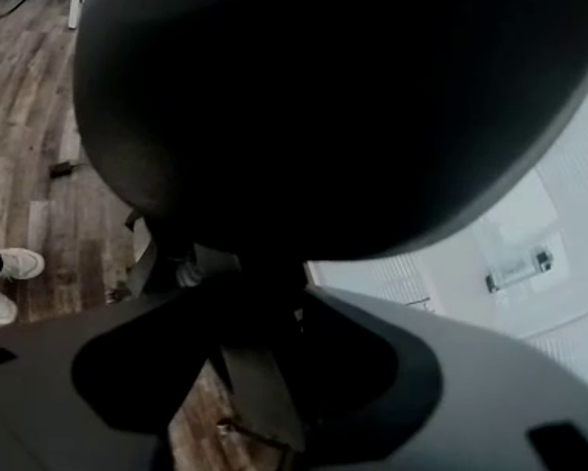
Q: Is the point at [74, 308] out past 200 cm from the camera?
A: no
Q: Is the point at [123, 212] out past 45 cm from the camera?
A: yes
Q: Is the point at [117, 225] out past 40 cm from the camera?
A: yes
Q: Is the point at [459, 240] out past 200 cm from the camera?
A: no
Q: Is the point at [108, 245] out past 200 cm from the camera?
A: no
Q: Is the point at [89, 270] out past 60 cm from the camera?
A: yes
